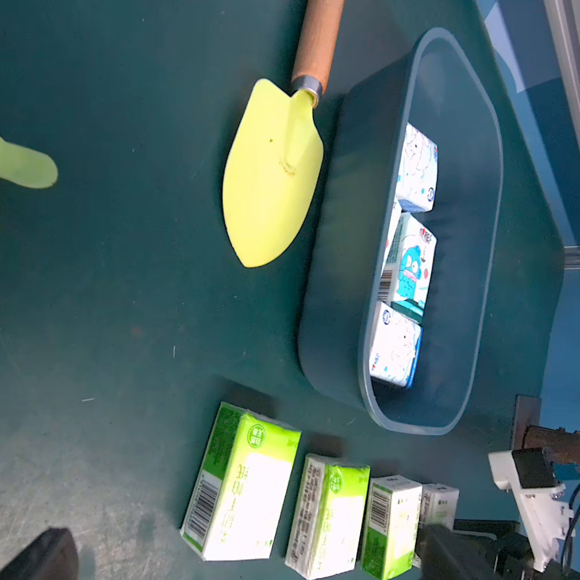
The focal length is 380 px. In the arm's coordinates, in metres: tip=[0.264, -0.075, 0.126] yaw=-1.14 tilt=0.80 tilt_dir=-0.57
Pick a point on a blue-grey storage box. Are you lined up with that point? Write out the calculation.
Blue-grey storage box: at (427, 91)
Spot straight below the gripper: (90, 409)
Error right in the image ~ 0.243 m
Error up in the image ~ 0.190 m
Image right, in the arm's axes = (cos(yaw), sin(yaw)) = (cos(-1.14), sin(-1.14)) = (0.418, -0.909)
Image up, in the arm's axes = (-sin(yaw), cos(yaw)) = (0.909, 0.418)
Move = error right * image right + error up * image up = 0.243 * (0.418, -0.909) + 0.190 * (0.909, 0.418) = (0.274, -0.141) m
Target = tip + move = (0.264, -0.075) + (0.274, -0.141) = (0.538, -0.216) m
Length of the move = sqrt(0.274**2 + (-0.141)**2) = 0.308 m
Lined up (within 0.02 m)? 0.308 >= 0.02, so no
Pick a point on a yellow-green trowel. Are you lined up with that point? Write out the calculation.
Yellow-green trowel: at (274, 162)
Spot straight below the gripper: (90, 409)
Error right in the image ~ 0.109 m
Error up in the image ~ 0.122 m
Image right, in the arm's axes = (cos(yaw), sin(yaw)) = (cos(-1.14), sin(-1.14)) = (0.418, -0.909)
Image up, in the arm's axes = (-sin(yaw), cos(yaw)) = (0.909, 0.418)
Move = error right * image right + error up * image up = 0.109 * (0.418, -0.909) + 0.122 * (0.909, 0.418) = (0.156, -0.048) m
Target = tip + move = (0.264, -0.075) + (0.156, -0.048) = (0.420, -0.123) m
Length of the move = sqrt(0.156**2 + (-0.048)**2) = 0.163 m
Lined up (within 0.02 m)? 0.163 >= 0.02, so no
